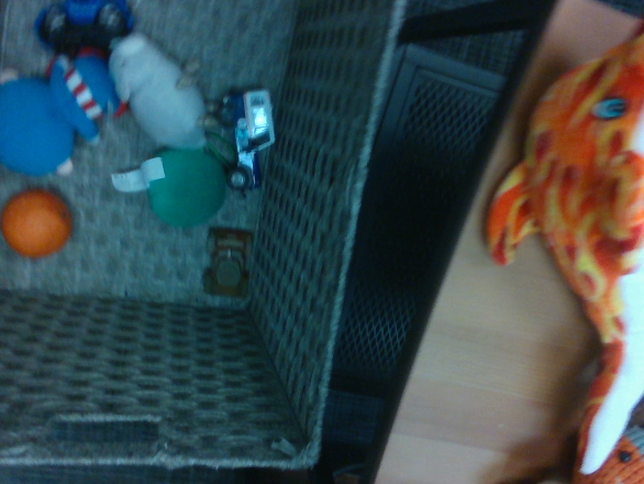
How far does the camera sit from the point at 55,238 (millimeters)? ~515 mm
How far into the scene is the point at 142,354, counting from the camera (millimeters)? ~473 mm
how far behind the point at 551,136, depth-wise, is the point at 381,279 (millimeters)? ~550 mm
How far from the camera would you say the point at 115,173 is (millimeters)? ~526 mm
From this vantage point, how far off is the point at 225,96 (millimeters)? ~525 mm
So how far away from us is the point at 217,17 in this picture (millimeters)? ~510 mm
